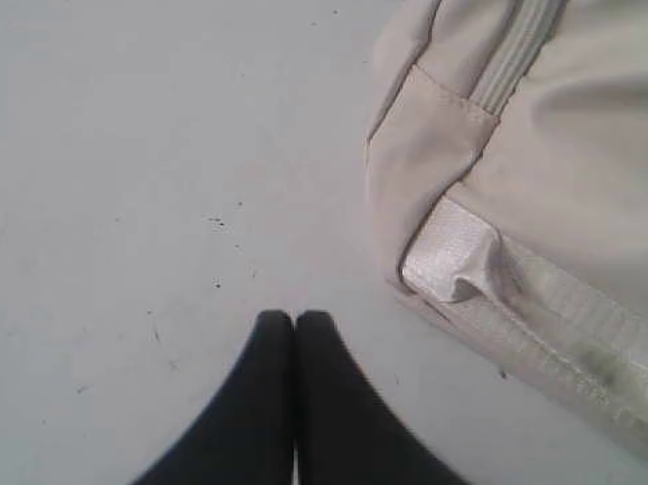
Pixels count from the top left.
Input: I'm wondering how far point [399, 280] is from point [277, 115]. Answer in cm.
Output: 14.2 centimetres
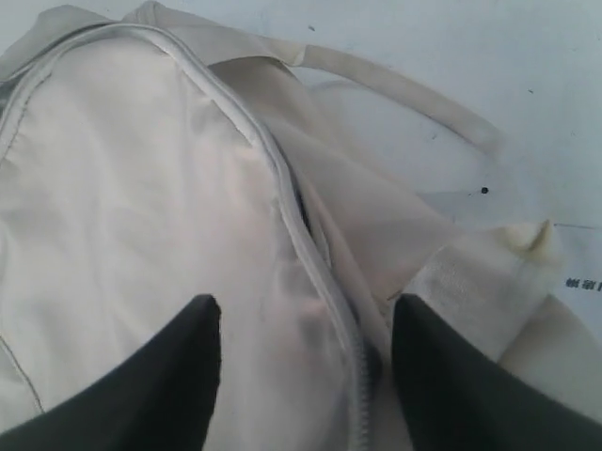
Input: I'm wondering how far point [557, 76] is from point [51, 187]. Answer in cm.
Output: 33.3 centimetres
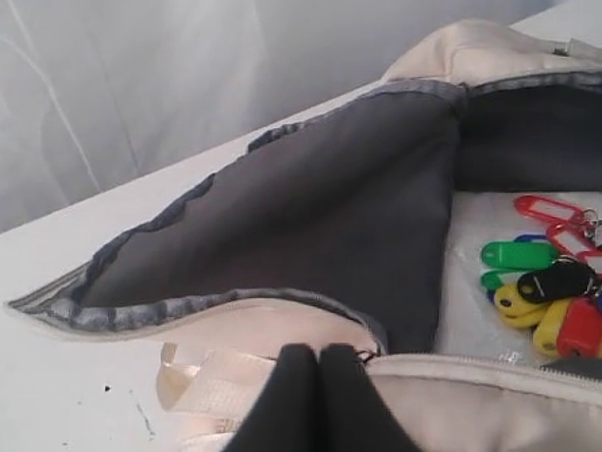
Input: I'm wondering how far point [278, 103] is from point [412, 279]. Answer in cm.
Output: 40.4 centimetres
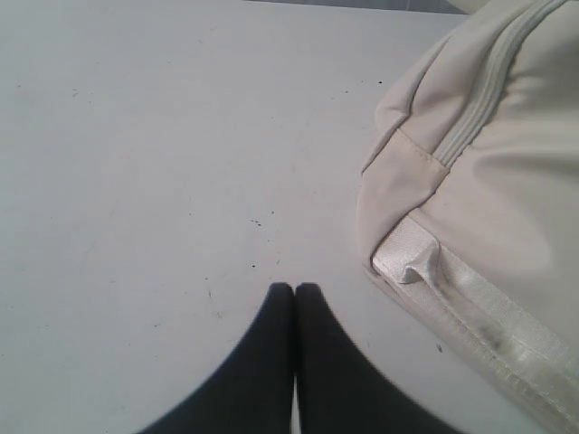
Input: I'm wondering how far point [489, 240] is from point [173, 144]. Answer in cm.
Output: 25.6 centimetres
